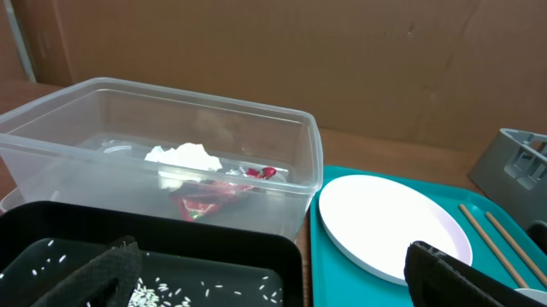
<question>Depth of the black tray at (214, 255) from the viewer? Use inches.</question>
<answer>10.9</answer>
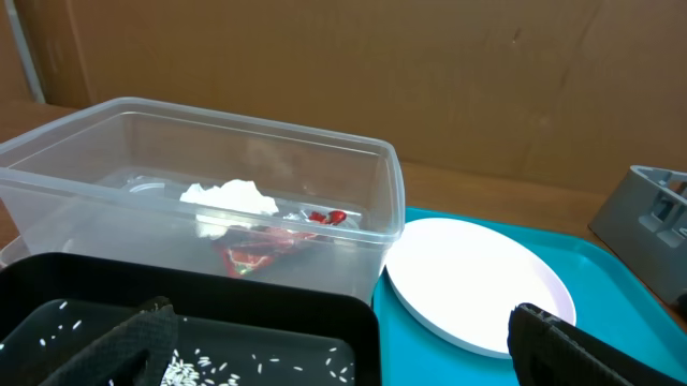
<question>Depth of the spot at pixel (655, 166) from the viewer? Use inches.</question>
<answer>23.7</answer>
